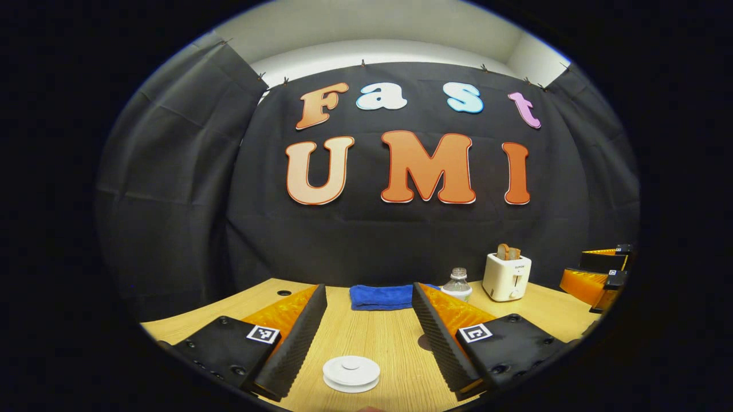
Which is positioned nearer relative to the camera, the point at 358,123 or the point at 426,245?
the point at 426,245

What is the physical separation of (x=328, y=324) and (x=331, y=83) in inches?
50.34

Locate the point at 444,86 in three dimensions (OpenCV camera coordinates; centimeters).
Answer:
(41.4, -74.1, 70.2)

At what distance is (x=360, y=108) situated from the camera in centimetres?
77.4

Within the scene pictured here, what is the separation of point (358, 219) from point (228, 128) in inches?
34.85

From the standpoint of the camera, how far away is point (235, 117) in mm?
710

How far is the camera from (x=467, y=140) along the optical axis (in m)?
0.65

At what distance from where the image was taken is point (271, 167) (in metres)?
0.81

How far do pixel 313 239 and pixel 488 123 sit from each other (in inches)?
39.97

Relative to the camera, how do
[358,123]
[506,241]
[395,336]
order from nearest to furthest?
[395,336] → [506,241] → [358,123]

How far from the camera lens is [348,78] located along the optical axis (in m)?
0.81

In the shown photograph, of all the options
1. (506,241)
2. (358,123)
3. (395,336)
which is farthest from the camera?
(358,123)

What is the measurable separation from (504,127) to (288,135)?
1087mm

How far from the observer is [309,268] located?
749 millimetres

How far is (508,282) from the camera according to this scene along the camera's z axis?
41.3cm

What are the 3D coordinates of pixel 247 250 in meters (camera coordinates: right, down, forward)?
(-0.620, 0.246, 0.781)

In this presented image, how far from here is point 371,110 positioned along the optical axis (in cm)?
75.7

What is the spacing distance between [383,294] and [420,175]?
52.6 cm

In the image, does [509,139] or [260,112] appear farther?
[260,112]

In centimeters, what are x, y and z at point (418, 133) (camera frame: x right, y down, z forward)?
(22.1, -36.5, 69.8)

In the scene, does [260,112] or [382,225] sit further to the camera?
[260,112]

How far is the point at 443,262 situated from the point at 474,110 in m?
0.82

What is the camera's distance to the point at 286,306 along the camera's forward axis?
0.334ft
